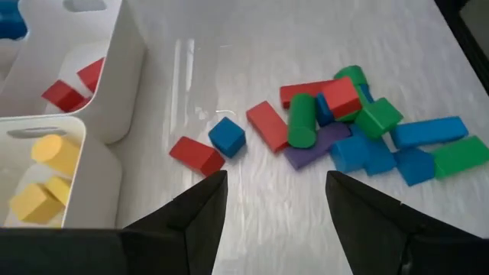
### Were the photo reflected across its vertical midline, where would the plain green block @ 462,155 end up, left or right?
left

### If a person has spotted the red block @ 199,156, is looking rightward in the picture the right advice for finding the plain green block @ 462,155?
yes

